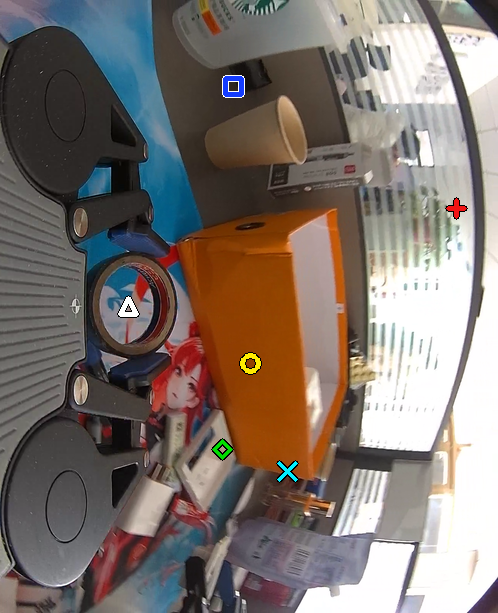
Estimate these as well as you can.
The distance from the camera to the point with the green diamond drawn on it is thirty centimetres.
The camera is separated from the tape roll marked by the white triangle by twenty centimetres.
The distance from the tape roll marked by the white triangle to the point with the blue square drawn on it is thirty-four centimetres.
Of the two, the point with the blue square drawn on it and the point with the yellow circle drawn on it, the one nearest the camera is the point with the yellow circle drawn on it.
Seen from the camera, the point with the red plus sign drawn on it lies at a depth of thirty-three centimetres.
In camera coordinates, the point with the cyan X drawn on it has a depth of thirty centimetres.
